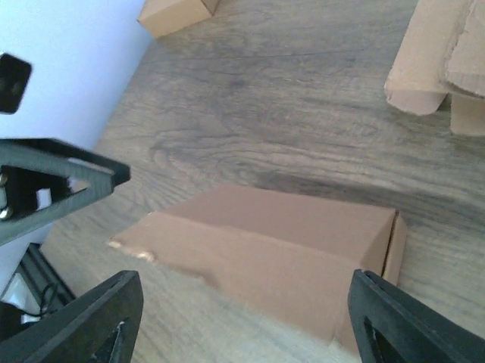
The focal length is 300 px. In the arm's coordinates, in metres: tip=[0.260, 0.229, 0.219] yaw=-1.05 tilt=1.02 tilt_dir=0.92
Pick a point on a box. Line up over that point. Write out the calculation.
Box: at (273, 250)
Going straight down, the gripper lands at: (312, 301)
Error right in the picture ≈ -0.028 m
Error up in the picture ≈ 0.031 m
Picture right, in the arm's axes = (cos(yaw), sin(yaw)) = (cos(-1.05), sin(-1.05)) = (0.498, -0.867)
Picture up, in the arm's axes = (-sin(yaw), cos(yaw)) = (0.867, 0.498)
Move = error right · picture right + error up · picture up = -0.028 · (0.498, -0.867) + 0.031 · (0.867, 0.498) = (0.013, 0.040) m
Target = tip + move = (0.260, 0.229) + (0.013, 0.040) = (0.273, 0.269) m
Distance to move = √(0.013² + 0.040²) = 0.042 m
Lined up before moving (within 0.02 m)? 0.042 ≥ 0.02, so no
